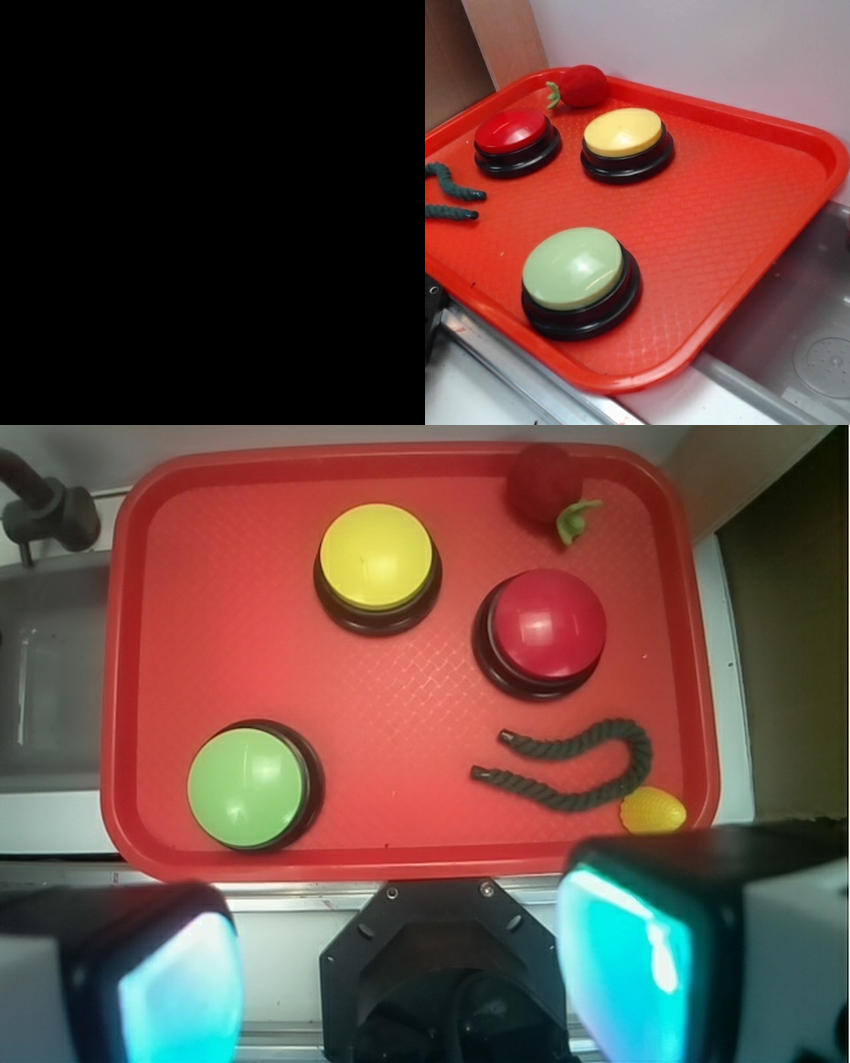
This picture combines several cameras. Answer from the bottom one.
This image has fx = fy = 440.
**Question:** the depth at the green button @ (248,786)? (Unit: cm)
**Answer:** 23.9 cm

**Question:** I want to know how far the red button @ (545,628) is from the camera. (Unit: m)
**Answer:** 0.259 m

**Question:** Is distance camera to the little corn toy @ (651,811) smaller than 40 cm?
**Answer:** Yep

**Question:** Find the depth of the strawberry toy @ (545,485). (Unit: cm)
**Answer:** 27.2 cm

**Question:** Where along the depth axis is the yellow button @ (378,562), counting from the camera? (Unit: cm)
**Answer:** 26.8 cm

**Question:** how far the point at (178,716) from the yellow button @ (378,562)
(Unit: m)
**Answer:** 0.162 m

